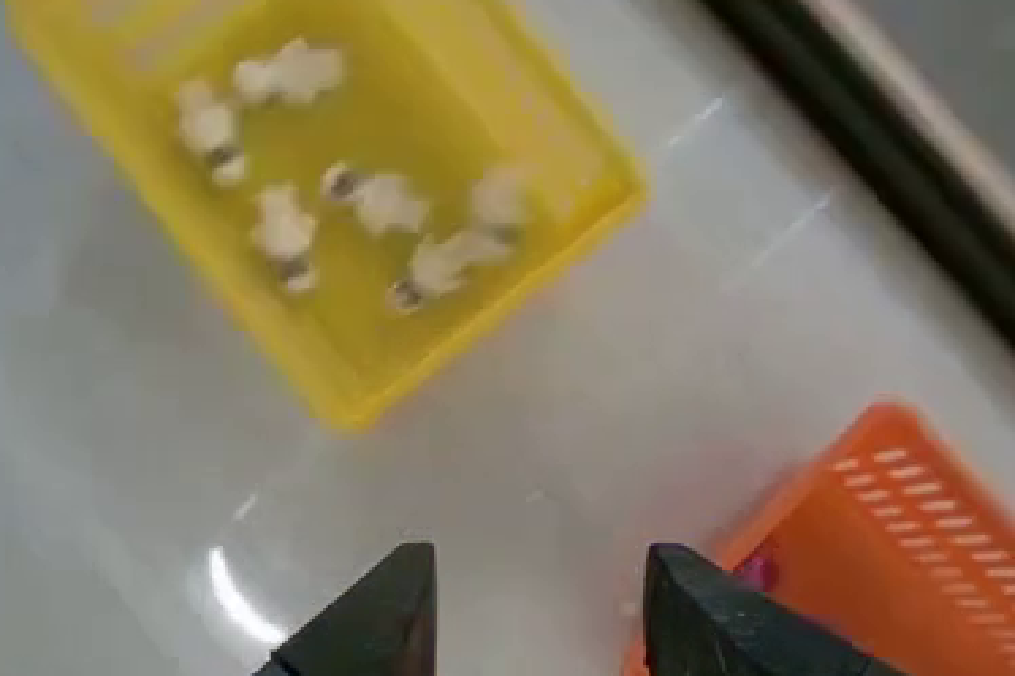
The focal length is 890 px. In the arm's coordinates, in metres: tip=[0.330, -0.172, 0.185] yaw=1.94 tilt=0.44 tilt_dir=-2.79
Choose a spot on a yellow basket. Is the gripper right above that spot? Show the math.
Yellow basket: pixel (457, 101)
Where the gripper would land: (506, 548)
Gap right in the picture: about -0.017 m
Gap up in the picture: about 0.146 m
Picture right, in the arm's axes = (cos(yaw), sin(yaw)) = (cos(1.94), sin(1.94)) = (-0.361, 0.933)
Picture up, in the arm's axes = (-sin(yaw), cos(yaw)) = (-0.933, -0.361)
Move = gap right * picture right + gap up * picture up = -0.017 * (-0.361, 0.933) + 0.146 * (-0.933, -0.361) = (-0.130, -0.069) m
New position = tip + move = (0.330, -0.172) + (-0.130, -0.069) = (0.200, -0.241) m
Distance to move = sqrt((-0.130)^2 + (-0.069)^2) = 0.147 m
Lined up (within 0.02 m)? 0.147 >= 0.02, so no
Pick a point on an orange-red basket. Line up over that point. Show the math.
Orange-red basket: pixel (883, 547)
Where the gripper would land: (506, 548)
Gap right in the picture: about 0.128 m
Gap up in the picture: about 0.001 m
Picture right, in the arm's axes = (cos(yaw), sin(yaw)) = (cos(1.94), sin(1.94)) = (-0.361, 0.933)
Picture up, in the arm's axes = (-sin(yaw), cos(yaw)) = (-0.933, -0.361)
Move = gap right * picture right + gap up * picture up = 0.128 * (-0.361, 0.933) + 0.001 * (-0.933, -0.361) = (-0.047, 0.119) m
New position = tip + move = (0.330, -0.172) + (-0.047, 0.119) = (0.283, -0.053) m
Distance to move = sqrt((-0.047)^2 + 0.119^2) = 0.128 m
Lined up already (within 0.02 m)? 0.128 >= 0.02, so no
